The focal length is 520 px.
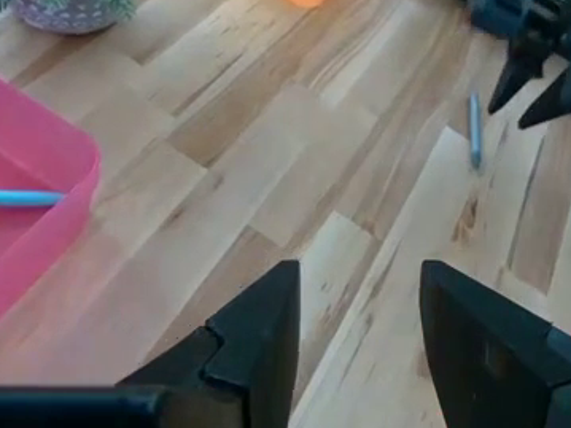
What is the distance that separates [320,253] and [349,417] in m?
0.11

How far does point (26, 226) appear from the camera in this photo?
1.040 ft

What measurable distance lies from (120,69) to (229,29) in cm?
10.3

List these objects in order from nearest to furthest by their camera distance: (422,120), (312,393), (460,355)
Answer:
1. (460,355)
2. (312,393)
3. (422,120)

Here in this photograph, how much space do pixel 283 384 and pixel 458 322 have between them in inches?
1.18

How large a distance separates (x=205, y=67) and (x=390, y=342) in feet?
0.83

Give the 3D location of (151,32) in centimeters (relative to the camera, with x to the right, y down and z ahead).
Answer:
(-10.7, -14.6, 41.7)

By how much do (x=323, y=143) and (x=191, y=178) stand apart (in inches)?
4.32

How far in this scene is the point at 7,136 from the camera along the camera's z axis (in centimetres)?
31.9

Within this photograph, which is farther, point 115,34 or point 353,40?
point 353,40

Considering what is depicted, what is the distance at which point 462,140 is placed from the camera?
0.45m

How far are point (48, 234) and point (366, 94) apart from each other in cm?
28.3

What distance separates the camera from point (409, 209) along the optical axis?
397 mm

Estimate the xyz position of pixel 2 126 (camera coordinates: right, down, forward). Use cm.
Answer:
(-16.7, -5.2, 31.5)

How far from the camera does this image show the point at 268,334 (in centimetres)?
7.2

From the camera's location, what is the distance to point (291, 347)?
88mm

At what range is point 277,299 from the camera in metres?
0.08

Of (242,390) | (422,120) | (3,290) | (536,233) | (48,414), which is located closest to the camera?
(48,414)

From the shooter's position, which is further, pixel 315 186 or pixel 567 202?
pixel 567 202

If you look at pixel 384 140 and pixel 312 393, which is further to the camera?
pixel 384 140

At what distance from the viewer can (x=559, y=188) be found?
45.0 cm

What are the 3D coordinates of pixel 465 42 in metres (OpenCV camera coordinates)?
(0.188, -0.180, 0.520)

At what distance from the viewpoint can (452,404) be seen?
8.8 cm
